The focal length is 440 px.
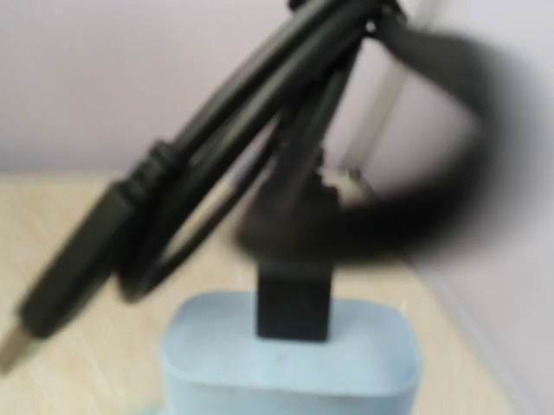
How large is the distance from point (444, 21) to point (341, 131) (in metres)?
0.283

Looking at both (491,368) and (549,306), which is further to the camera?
(491,368)

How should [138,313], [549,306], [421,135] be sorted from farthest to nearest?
[421,135] → [549,306] → [138,313]

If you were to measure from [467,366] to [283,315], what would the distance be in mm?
617

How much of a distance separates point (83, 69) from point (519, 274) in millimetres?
683

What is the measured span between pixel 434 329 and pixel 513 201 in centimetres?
22.0

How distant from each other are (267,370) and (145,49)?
0.610m

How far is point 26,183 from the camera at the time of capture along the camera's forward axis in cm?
59.5

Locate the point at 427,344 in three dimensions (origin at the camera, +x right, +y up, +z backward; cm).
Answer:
(21.8, -19.3, -58.9)

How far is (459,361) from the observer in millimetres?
579

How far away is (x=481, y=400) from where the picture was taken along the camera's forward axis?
53.6 cm

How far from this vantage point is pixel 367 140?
86.4cm

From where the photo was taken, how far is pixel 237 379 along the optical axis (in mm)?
61

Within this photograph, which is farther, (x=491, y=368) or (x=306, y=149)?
(x=491, y=368)

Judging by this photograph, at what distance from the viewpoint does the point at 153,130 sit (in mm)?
690

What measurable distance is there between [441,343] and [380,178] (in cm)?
36.3

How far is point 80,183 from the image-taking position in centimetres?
63.0

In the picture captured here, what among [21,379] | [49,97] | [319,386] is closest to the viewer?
[319,386]

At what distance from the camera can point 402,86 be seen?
78.9cm

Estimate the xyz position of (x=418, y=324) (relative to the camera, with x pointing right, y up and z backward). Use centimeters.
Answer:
(21.2, -17.0, -61.4)

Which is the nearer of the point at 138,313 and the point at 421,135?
the point at 138,313

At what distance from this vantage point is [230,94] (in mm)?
58

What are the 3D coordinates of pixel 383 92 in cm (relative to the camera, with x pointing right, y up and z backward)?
(20.7, 21.6, -80.2)
